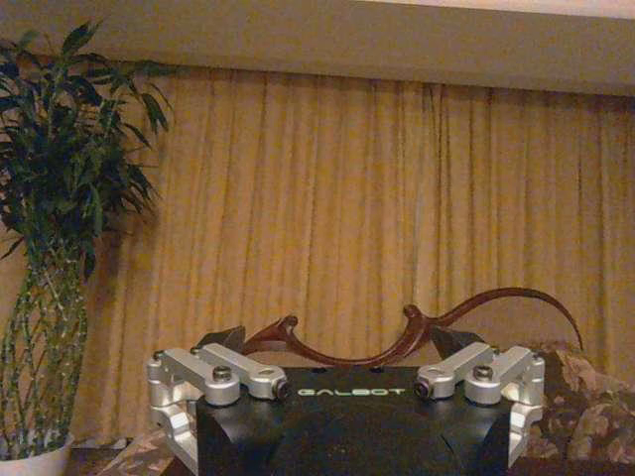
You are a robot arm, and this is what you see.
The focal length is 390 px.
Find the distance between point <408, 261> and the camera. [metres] About 2.354 metres
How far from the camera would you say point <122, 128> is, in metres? About 2.331 metres
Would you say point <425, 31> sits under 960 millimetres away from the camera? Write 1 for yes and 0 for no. 0
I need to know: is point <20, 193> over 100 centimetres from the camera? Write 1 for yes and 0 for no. 1
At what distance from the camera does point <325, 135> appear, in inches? About 95.5 inches
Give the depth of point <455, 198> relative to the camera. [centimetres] About 241.3 centimetres
